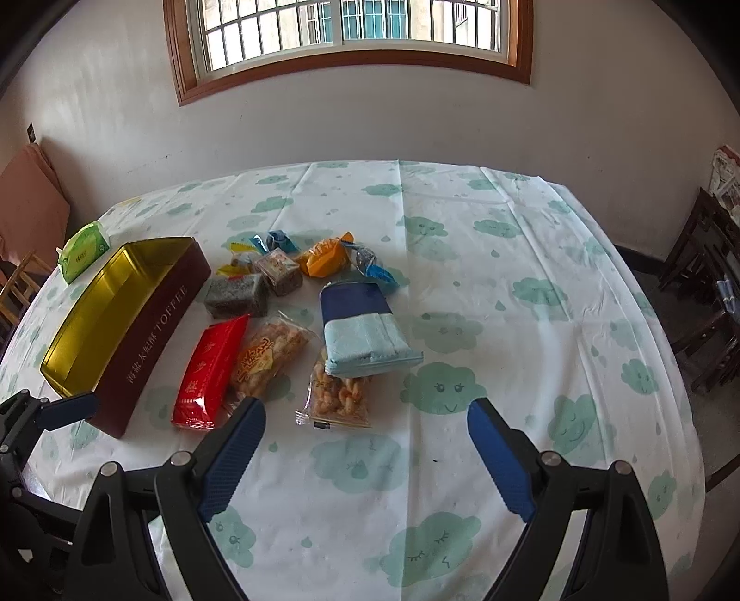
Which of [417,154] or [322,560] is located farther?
[417,154]

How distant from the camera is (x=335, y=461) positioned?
0.582 ft

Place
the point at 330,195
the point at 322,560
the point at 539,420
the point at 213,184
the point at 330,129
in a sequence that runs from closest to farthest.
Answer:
the point at 322,560 → the point at 539,420 → the point at 330,195 → the point at 213,184 → the point at 330,129

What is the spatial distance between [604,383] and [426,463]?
0.620 ft

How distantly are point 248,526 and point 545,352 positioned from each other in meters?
0.278

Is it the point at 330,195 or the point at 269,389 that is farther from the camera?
the point at 330,195

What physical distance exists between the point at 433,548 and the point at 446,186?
0.479m

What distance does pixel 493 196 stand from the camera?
1.326 feet

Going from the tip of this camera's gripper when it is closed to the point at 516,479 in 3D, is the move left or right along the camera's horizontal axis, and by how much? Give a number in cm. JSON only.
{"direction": "right", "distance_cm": 4.5}

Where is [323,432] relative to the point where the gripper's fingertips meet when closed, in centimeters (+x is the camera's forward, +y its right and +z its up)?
(6.2, -3.0, -4.4)

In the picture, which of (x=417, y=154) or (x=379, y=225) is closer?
(x=379, y=225)

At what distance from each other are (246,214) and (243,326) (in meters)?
0.255

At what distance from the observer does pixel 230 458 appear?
0.258 ft

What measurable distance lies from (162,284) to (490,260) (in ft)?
1.168

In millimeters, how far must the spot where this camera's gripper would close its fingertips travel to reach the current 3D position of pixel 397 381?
89

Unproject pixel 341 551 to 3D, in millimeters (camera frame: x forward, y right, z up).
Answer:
(136, -15, -148)

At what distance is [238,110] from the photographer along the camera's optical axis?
2.976 feet

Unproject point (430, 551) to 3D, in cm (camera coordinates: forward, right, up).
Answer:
(13.3, 4.2, -14.7)

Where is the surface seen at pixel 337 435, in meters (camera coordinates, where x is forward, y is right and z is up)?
(0.189, -0.019, -0.082)

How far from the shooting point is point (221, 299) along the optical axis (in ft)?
0.803

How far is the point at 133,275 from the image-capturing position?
1.067 feet

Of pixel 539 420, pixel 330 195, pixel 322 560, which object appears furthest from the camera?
pixel 330 195

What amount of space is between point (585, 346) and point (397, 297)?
0.200 metres

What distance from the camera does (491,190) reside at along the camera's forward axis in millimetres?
418

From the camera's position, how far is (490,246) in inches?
12.47

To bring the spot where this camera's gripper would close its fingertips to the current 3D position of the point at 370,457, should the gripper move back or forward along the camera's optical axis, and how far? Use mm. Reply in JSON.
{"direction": "forward", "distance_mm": 49}

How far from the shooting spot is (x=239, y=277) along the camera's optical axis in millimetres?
262
